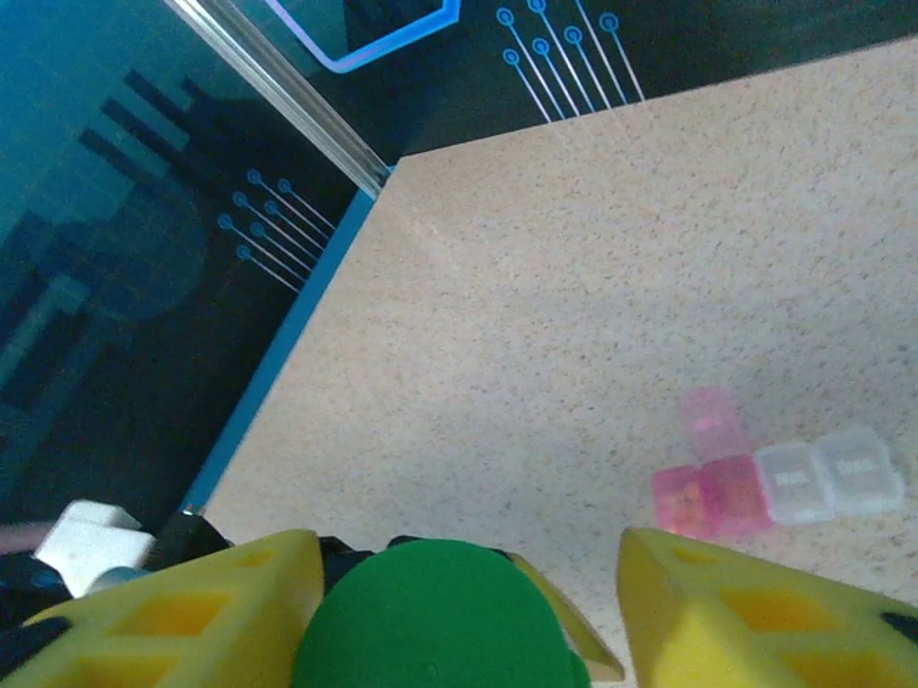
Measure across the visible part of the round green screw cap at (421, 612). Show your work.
Physical span ≈ 3.4 cm
Edge pixels: (317, 612), (555, 612)
Apparent span = 555 − 317 = 238 px
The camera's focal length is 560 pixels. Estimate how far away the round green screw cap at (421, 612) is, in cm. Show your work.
Distance from the camera = focal length × physical span / apparent span = 560 × 3.4 / 238 = 8.0 cm
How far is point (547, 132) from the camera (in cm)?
61.3
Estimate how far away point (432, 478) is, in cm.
46.0
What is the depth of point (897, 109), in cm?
37.7
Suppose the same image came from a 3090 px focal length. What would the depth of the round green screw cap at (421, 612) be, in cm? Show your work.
Distance from the camera = focal length × physical span / apparent span = 3090 × 3.4 / 238 = 44.1 cm
